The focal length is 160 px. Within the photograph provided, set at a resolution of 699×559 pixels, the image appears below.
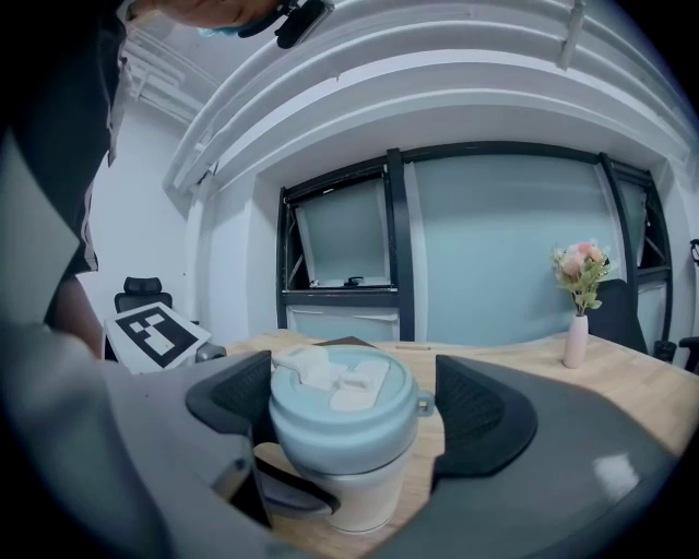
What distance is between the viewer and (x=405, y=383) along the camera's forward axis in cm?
6.8

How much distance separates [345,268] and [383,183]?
26.78 inches

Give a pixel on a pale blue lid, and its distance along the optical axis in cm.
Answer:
(338, 400), 6.1 cm

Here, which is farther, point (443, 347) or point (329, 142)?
point (329, 142)

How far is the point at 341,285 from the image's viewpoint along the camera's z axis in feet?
4.458

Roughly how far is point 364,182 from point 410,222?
1.489 feet

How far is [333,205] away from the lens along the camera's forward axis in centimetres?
122.6

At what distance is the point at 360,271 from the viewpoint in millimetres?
1272

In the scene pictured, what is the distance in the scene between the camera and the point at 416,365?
0.422 metres

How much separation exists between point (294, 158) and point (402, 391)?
4.096 ft

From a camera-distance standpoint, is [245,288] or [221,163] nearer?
[245,288]

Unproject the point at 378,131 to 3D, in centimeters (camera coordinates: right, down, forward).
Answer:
(14.6, -80.2, 72.6)

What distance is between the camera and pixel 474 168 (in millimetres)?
760

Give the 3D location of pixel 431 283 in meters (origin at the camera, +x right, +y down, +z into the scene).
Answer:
(0.453, 0.033, 0.880)

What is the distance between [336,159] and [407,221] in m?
0.643

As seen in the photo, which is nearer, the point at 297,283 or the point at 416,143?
the point at 416,143

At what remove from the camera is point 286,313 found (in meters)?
1.248

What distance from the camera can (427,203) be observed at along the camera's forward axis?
0.891 metres
